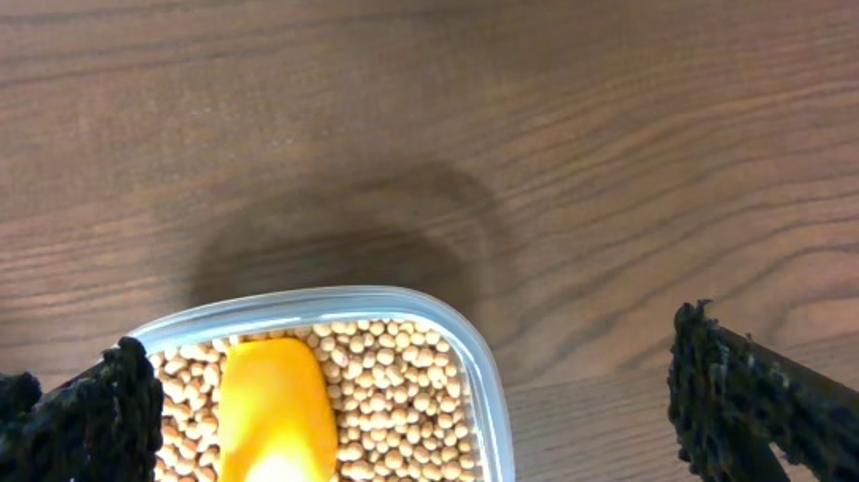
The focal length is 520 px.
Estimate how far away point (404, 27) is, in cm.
25.8
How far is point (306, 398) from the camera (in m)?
0.190
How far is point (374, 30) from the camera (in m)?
0.259
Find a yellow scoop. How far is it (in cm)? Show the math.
Pixel: (278, 424)
Edges: (219, 409), (332, 409)
Apparent size = 332 - 219 = 113 px
Actual size ≈ 4.2 cm
Distance = focal length × actual size / apparent size = 520 × 4.2 / 113 = 19.3 cm
